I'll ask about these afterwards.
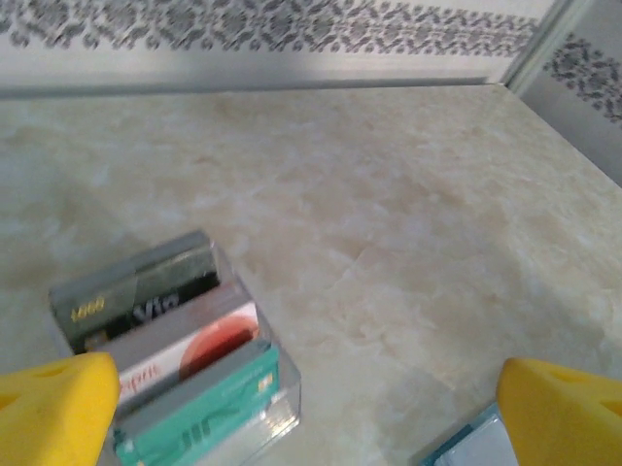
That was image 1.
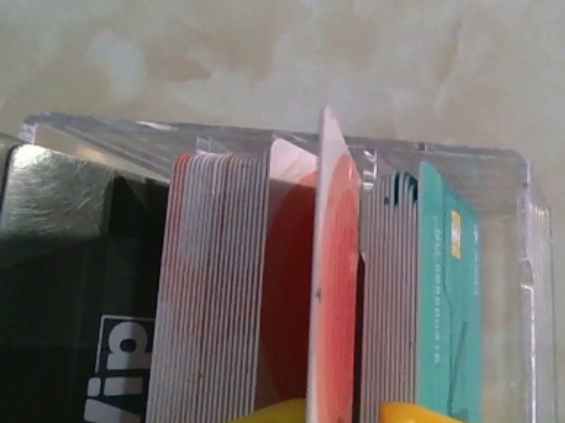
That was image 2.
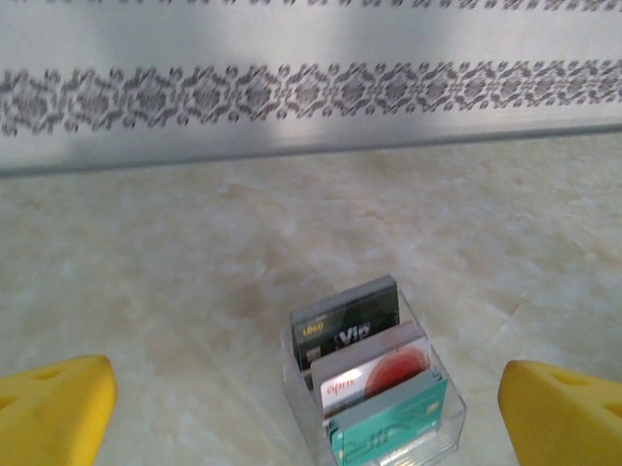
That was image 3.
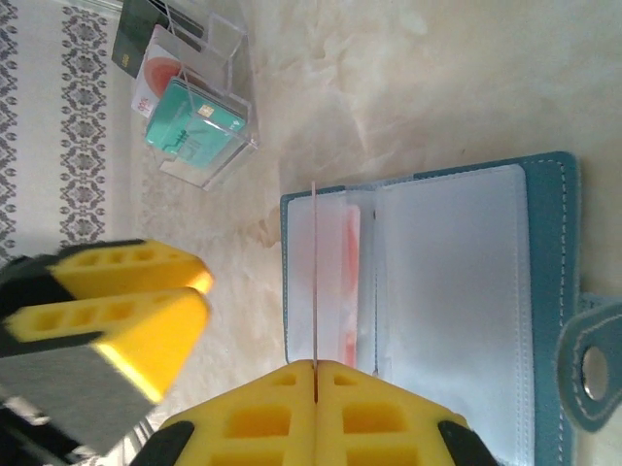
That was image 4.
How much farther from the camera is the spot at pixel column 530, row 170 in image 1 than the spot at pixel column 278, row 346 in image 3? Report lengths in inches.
8.1 inches
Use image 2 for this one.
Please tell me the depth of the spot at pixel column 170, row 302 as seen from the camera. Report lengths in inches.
about 3.8 inches
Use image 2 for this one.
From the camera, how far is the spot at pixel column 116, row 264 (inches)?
about 4.2 inches
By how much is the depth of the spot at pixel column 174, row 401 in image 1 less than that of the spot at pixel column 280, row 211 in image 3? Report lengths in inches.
9.6 inches
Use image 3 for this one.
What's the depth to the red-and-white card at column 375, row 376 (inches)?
about 10.3 inches
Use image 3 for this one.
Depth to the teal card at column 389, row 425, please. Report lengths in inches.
about 10.4 inches
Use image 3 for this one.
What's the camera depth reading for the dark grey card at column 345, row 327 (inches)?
about 11.0 inches
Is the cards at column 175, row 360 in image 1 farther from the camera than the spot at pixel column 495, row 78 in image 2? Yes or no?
yes
